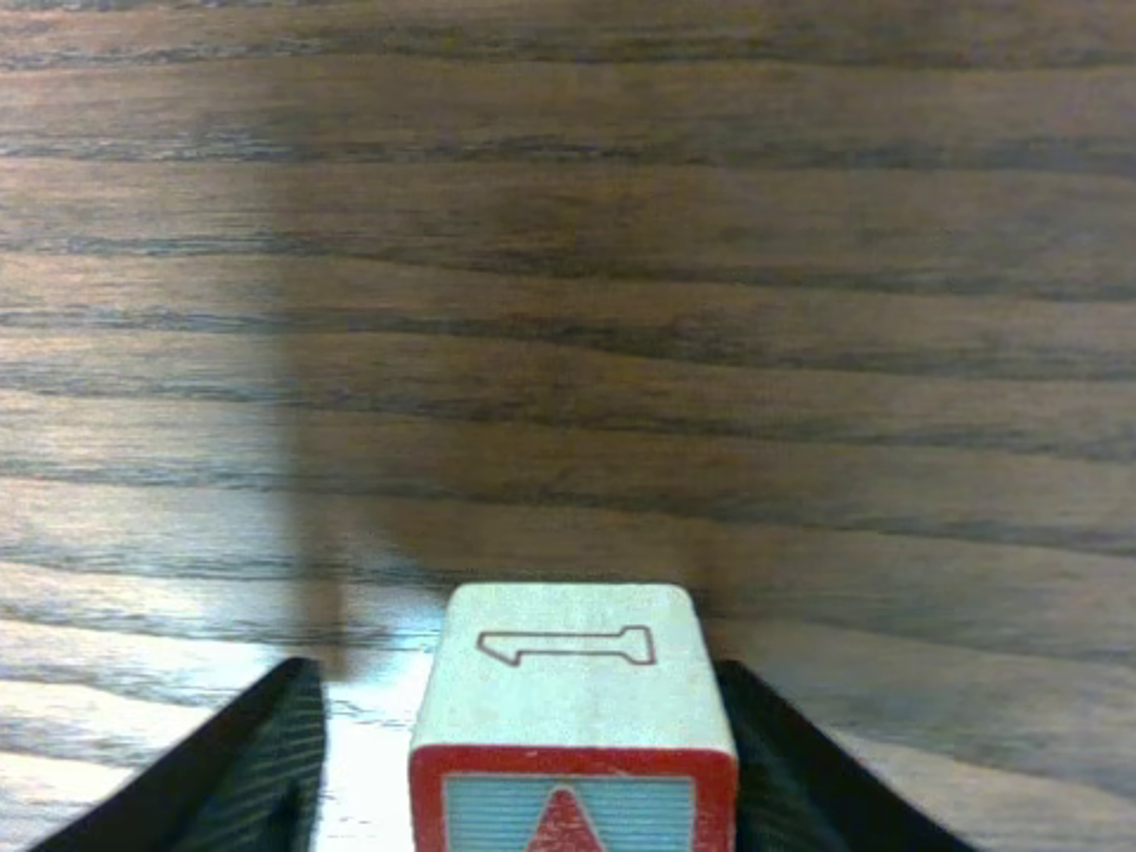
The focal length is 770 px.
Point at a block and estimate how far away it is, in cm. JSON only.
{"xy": [571, 746], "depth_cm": 6.6}
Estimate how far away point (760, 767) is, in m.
0.07
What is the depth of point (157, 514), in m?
0.10
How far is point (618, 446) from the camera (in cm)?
8.9
